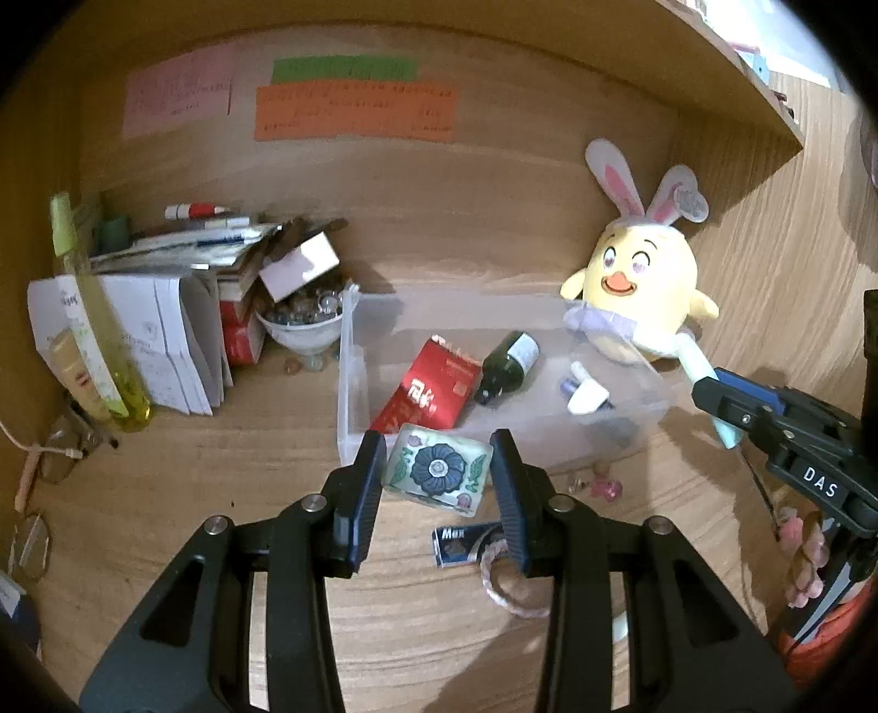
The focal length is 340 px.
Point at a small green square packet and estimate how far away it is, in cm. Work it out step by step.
Location: (437, 469)
Edge pixels: (390, 455), (484, 482)
Span in pixels = sqrt((484 - 390)^2 + (482 - 455)^2) = 98 px
Actual span: about 3.5 cm
Depth = focal length * actual span / span in pixels = 340 * 3.5 / 98 = 12.1 cm
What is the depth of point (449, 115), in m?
0.291
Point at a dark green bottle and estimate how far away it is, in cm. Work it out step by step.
Location: (507, 365)
Edge pixels: (485, 358), (523, 380)
Span in pixels = sqrt((523 - 485)^2 + (380 - 358)^2) = 44 px
Actual span: about 4.0 cm
Depth = focal length * actual span / span in pixels = 340 * 4.0 / 44 = 30.9 cm
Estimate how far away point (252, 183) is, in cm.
28.3
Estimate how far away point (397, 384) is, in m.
0.318
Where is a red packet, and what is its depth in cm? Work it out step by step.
Location: (437, 384)
Edge pixels: (401, 380), (457, 417)
Span in pixels = sqrt((457 - 401)^2 + (417 - 380)^2) = 67 px
Actual span: about 5.6 cm
Depth = focal length * actual span / span in pixels = 340 * 5.6 / 67 = 28.4 cm
